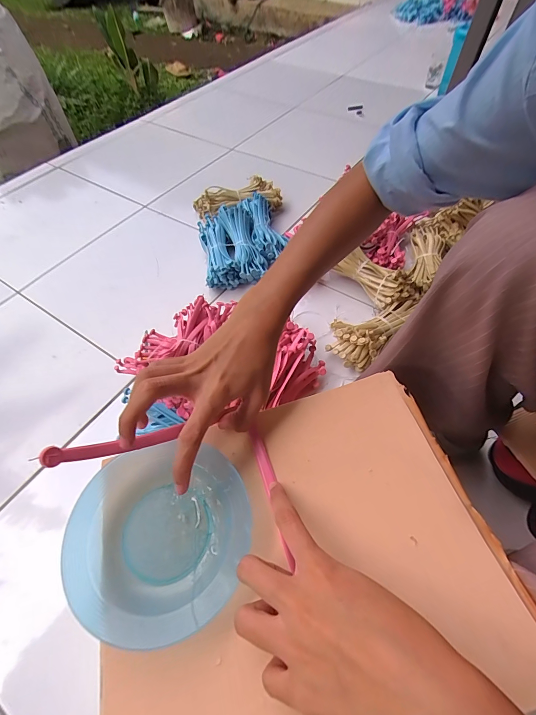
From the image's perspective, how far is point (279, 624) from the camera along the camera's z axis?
192 millimetres

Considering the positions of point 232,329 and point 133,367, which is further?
point 133,367

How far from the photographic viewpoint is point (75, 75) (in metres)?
2.007

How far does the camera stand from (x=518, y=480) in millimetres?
440

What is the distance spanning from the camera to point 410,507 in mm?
262

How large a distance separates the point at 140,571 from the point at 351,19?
9.019 ft

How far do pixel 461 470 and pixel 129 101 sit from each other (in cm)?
212.1

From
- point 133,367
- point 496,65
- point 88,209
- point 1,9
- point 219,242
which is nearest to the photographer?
point 496,65

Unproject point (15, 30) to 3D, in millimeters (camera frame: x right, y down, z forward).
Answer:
(-831, -1077, 1088)

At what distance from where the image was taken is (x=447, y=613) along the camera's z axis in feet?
0.738

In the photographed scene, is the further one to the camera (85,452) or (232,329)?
(232,329)

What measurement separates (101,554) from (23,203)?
1.065 m

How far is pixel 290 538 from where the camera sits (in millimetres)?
216

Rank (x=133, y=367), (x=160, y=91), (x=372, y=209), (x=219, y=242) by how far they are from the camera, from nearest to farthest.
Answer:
1. (x=372, y=209)
2. (x=133, y=367)
3. (x=219, y=242)
4. (x=160, y=91)

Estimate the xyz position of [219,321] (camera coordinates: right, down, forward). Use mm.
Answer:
(-82, -61, 563)

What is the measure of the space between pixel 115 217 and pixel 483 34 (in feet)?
3.114

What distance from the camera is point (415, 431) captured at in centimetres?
29.1

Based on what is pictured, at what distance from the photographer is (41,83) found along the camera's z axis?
1160mm

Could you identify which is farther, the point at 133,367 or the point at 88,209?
the point at 88,209

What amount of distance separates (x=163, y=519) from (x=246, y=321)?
0.171 m

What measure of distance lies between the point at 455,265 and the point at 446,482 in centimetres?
17.2

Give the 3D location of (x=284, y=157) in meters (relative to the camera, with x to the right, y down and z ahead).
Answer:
(0.062, -0.765, 1.262)

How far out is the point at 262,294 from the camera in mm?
284
